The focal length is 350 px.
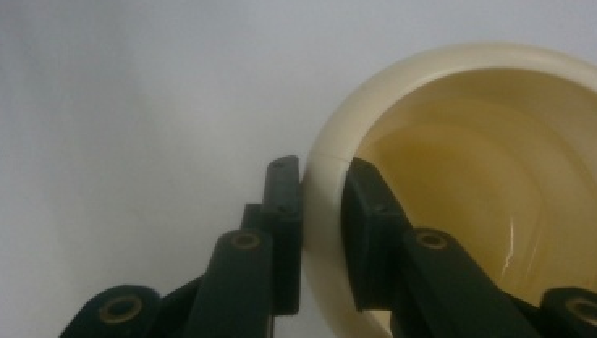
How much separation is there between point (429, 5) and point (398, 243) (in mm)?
201

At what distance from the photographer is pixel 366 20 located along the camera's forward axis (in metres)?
0.218

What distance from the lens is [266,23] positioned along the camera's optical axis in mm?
216

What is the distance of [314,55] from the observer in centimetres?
21.2

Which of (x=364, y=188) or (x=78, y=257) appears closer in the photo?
(x=364, y=188)

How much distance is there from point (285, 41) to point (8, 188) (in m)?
0.180

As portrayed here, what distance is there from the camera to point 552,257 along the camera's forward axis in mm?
132

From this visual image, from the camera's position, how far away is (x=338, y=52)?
0.698ft

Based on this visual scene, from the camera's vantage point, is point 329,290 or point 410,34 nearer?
point 329,290

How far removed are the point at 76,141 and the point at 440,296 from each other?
211mm

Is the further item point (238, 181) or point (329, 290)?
point (238, 181)

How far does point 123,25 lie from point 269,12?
92 mm

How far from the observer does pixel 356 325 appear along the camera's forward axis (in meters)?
0.081

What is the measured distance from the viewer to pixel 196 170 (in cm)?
19.6

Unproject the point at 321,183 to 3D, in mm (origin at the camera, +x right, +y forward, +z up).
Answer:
(5, 84, -3)

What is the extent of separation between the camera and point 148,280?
184 mm

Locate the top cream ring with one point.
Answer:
[461,167]

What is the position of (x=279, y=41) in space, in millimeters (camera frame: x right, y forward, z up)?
(-12, 214, 79)
